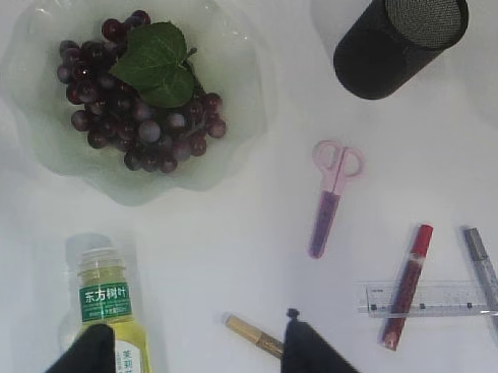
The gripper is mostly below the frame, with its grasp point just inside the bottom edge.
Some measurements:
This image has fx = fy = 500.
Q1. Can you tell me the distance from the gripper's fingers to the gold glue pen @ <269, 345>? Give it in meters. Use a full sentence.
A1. The straight-line distance between the gripper tips and the gold glue pen @ <269, 345> is 0.349 meters.

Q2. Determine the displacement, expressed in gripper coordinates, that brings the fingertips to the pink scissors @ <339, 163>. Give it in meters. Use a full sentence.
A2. Shift 0.148 meters to the right, 0.050 meters down and 0.402 meters forward.

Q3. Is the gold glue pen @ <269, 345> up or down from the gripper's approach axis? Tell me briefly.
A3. It's down in the gripper's frame.

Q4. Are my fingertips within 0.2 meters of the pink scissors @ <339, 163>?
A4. no

